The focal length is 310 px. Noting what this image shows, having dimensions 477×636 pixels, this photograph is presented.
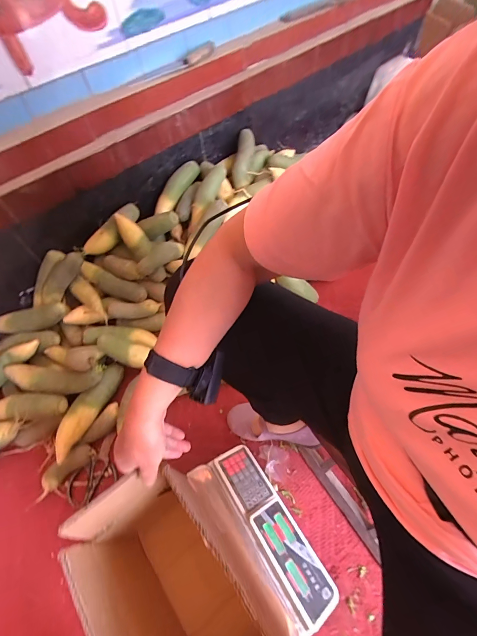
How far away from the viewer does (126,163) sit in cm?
83.9

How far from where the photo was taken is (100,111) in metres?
0.757

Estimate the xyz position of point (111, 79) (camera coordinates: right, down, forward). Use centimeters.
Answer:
(-32.2, -60.2, 78.4)

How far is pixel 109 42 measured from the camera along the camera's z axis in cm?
72.3

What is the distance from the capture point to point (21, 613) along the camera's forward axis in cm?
62.5

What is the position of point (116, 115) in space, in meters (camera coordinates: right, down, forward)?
(-0.310, -0.511, 0.785)

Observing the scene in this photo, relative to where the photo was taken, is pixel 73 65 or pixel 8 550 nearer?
pixel 8 550

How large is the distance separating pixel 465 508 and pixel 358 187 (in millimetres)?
231

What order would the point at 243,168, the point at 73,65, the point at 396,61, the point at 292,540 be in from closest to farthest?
the point at 292,540 → the point at 73,65 → the point at 243,168 → the point at 396,61

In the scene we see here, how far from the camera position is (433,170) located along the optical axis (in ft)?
0.583

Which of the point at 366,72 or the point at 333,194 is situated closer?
the point at 333,194

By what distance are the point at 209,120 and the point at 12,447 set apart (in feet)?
3.451

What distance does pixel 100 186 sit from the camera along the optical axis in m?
0.850

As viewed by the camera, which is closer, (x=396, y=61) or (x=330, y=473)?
(x=330, y=473)

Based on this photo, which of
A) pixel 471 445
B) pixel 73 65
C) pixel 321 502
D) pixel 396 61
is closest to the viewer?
pixel 471 445

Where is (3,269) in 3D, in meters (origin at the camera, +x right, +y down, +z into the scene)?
(-0.662, -0.136, 0.873)

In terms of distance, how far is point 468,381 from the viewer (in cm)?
19.1

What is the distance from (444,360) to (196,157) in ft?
3.393

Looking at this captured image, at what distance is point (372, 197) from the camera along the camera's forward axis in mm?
206

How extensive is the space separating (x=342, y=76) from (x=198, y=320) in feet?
5.165

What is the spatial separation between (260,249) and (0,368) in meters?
0.843

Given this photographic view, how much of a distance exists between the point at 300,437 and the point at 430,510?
385 mm

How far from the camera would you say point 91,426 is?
74.0 cm
